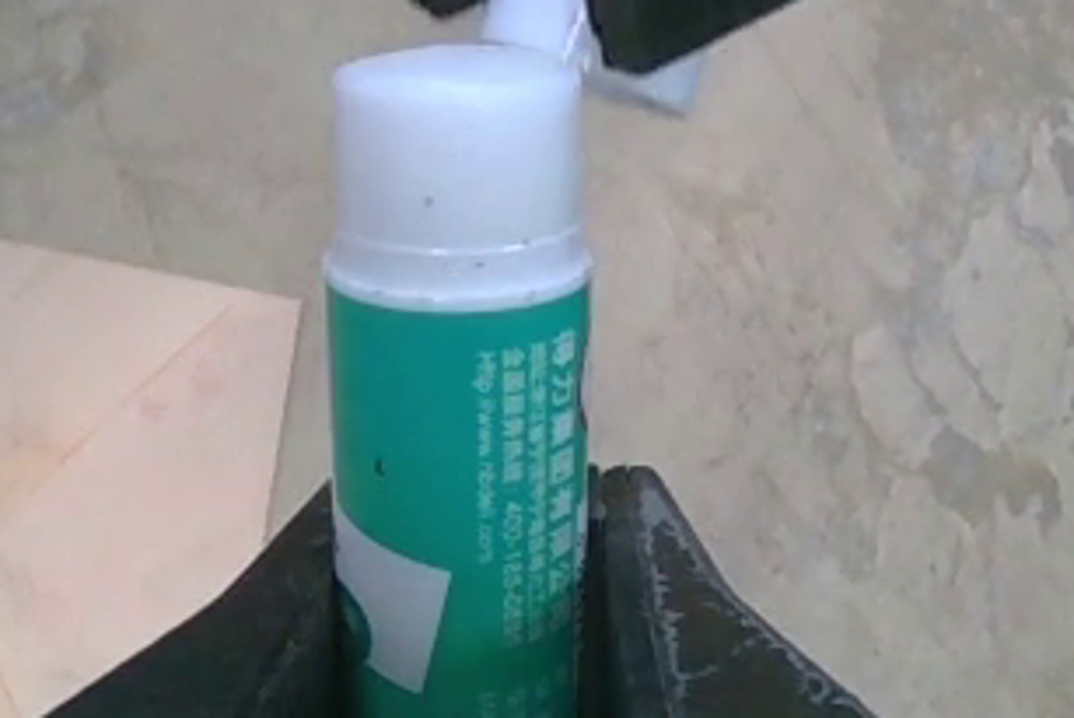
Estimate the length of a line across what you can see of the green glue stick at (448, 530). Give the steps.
True size ≈ 1.8 cm
Opposite edges: (337, 530), (582, 530)
Size in pixels = 582 − 337 = 245 px
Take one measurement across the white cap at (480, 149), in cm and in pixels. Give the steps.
True size ≈ 1.6 cm
Opposite edges: (339, 152), (580, 147)
Size in pixels = √((580 − 339)² + (152 − 147)²) = 241 px
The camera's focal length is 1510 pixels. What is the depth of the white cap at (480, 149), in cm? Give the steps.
Distance = focal length × true size ÷ size in pixels = 1510 × 1.6 ÷ 241 = 10.0 cm
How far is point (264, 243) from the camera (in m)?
0.397
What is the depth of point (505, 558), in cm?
10.7
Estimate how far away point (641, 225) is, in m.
0.442
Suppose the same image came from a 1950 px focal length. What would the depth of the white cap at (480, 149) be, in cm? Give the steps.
Distance = focal length × true size ÷ size in pixels = 1950 × 1.6 ÷ 241 = 12.9 cm
